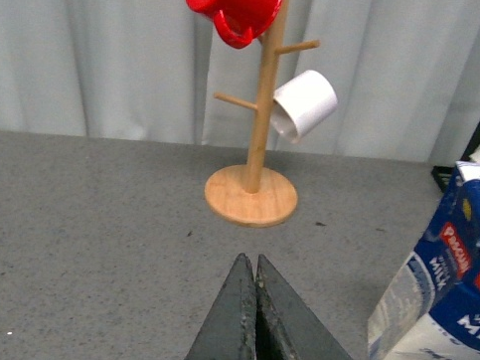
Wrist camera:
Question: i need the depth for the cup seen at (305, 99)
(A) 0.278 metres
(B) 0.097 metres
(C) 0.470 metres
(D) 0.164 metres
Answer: (C) 0.470 metres

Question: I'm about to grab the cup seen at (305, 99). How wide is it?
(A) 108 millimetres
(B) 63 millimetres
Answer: (B) 63 millimetres

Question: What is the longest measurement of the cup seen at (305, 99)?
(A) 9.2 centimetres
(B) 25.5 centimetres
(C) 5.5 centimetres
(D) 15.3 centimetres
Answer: (A) 9.2 centimetres

